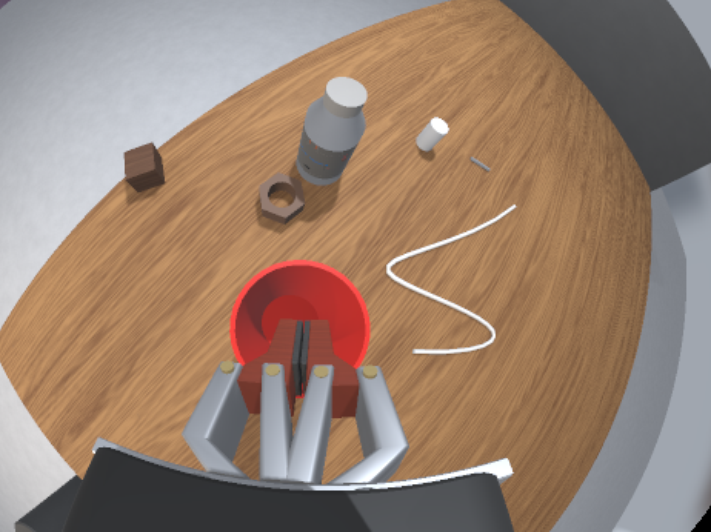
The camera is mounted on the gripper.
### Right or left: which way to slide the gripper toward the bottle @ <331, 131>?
right

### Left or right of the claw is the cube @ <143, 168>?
left

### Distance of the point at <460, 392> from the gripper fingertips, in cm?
24.3 centimetres

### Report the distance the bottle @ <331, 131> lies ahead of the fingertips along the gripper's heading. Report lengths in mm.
131 millimetres

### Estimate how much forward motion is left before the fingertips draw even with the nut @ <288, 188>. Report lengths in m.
0.174 metres

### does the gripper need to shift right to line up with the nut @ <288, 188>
no

